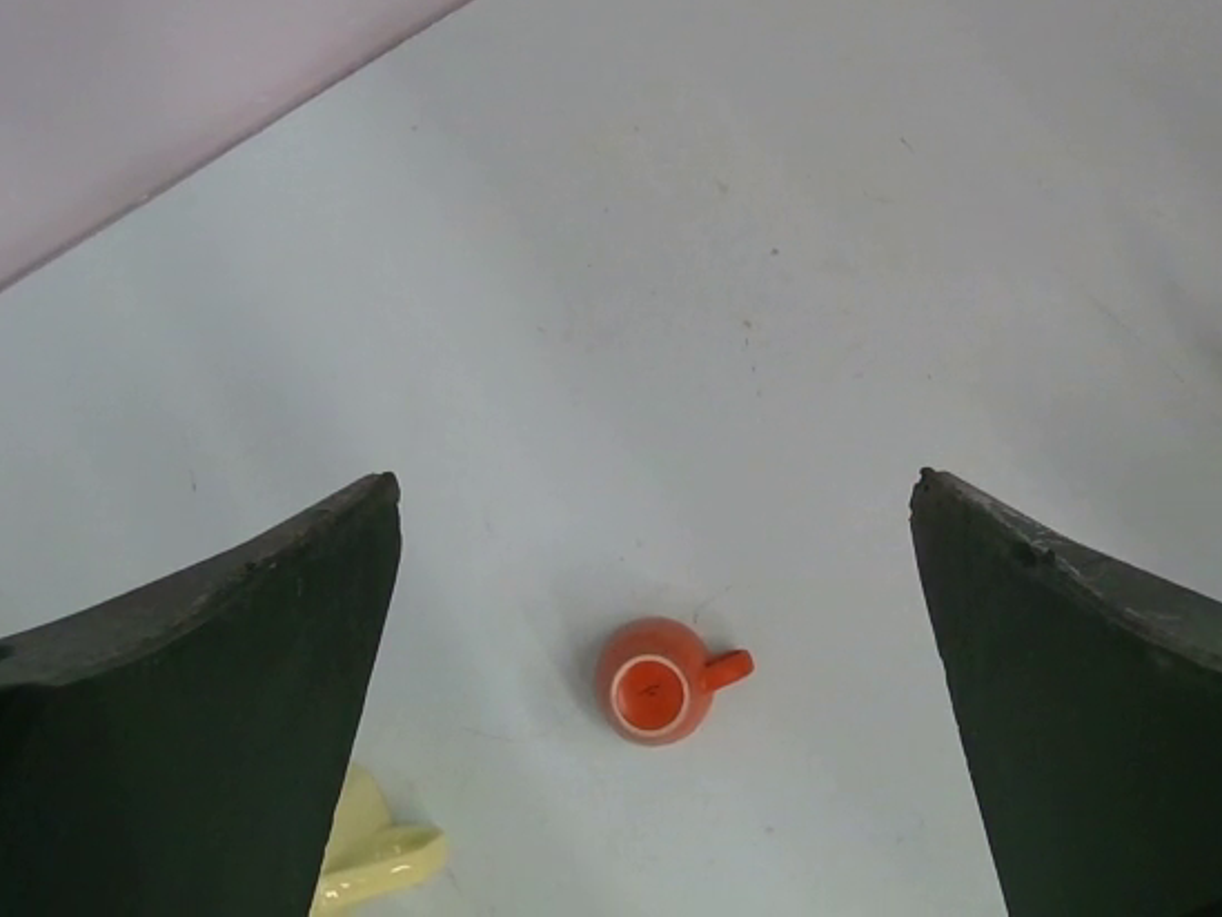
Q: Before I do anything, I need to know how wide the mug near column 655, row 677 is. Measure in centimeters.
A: approx. 6.3 cm
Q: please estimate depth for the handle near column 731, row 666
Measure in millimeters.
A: approx. 443 mm
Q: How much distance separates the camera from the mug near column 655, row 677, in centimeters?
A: approx. 41.8 cm
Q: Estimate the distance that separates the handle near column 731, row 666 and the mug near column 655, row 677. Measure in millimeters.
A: approx. 46 mm
